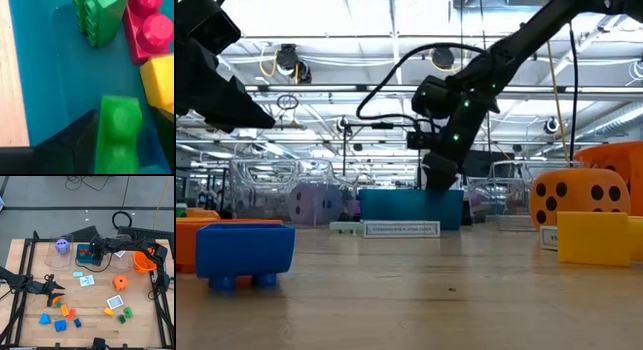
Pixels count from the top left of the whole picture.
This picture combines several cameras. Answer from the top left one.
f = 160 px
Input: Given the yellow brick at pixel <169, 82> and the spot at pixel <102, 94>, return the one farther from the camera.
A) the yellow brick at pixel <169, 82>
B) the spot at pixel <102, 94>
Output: B
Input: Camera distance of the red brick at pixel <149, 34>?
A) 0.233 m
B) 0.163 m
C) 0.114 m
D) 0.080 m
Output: C
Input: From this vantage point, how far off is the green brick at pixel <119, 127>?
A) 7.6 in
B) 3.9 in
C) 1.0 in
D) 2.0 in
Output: B
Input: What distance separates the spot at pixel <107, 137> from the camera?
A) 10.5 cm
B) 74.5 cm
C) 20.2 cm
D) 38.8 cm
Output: A
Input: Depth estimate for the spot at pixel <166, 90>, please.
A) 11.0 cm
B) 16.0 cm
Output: A
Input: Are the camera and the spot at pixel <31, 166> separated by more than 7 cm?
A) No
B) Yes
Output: A
